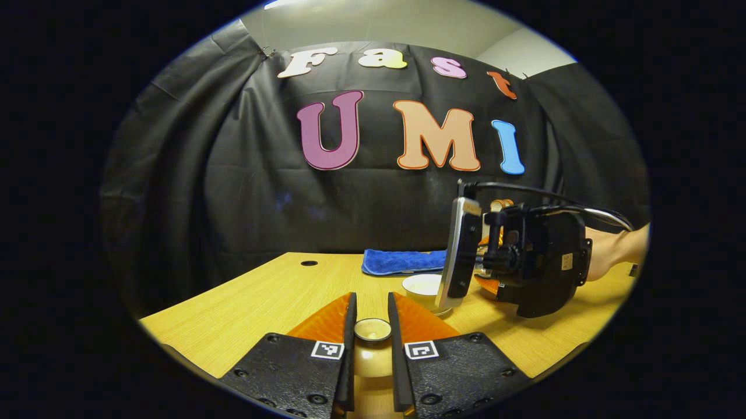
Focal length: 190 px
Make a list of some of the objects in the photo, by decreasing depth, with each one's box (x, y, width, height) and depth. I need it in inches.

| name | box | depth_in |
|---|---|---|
| colourful wall letter | [491, 120, 34, 55] | 24.4 |
| colourful wall letter | [297, 91, 67, 79] | 23.6 |
| colourful wall letter | [393, 100, 88, 71] | 22.9 |
| blue towel | [361, 249, 85, 27] | 18.1 |
| white bowl | [402, 274, 50, 41] | 9.4 |

